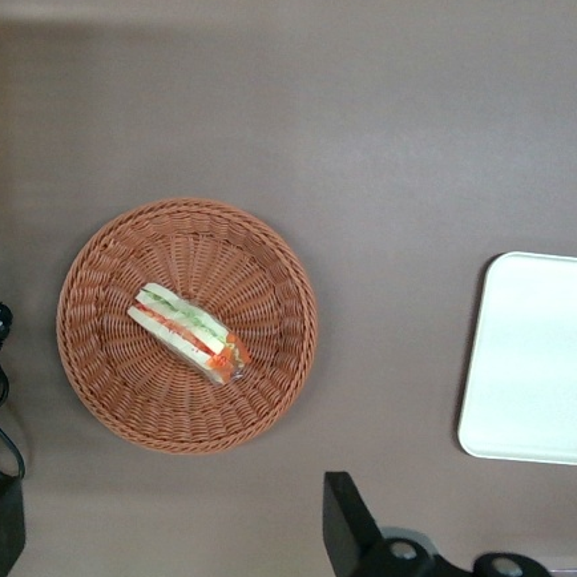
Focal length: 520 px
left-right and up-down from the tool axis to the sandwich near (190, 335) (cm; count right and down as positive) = [-4, 4]
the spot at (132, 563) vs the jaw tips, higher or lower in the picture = lower
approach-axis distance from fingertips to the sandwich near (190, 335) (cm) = 41
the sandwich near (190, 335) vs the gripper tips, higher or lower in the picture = higher
